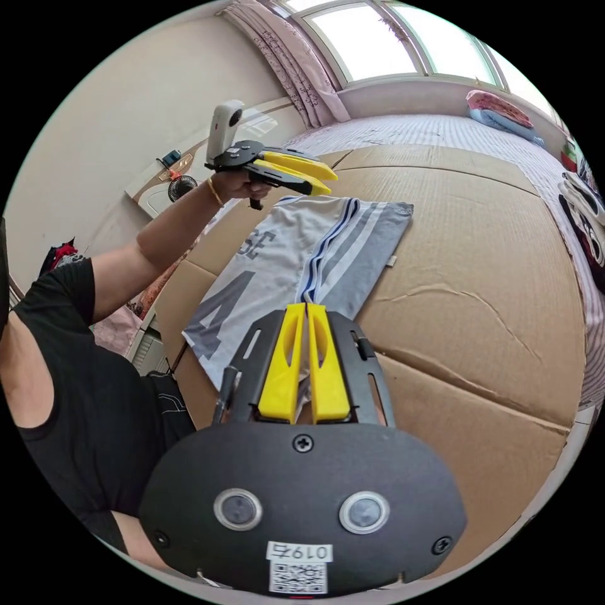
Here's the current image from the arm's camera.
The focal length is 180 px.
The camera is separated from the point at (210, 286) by 538 mm.
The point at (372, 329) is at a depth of 249 mm.
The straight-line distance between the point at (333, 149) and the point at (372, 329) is 1371 mm.
